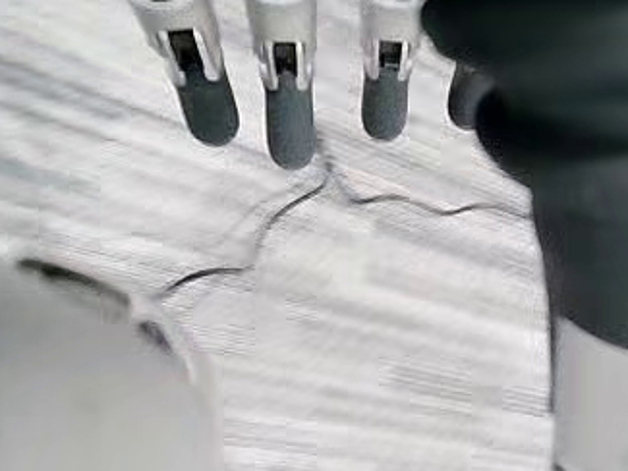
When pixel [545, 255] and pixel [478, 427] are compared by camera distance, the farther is pixel [478, 427].
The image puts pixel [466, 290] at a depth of 762 millimeters.
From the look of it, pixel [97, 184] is 604 millimeters from the camera.
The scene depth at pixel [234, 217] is 657 millimeters.
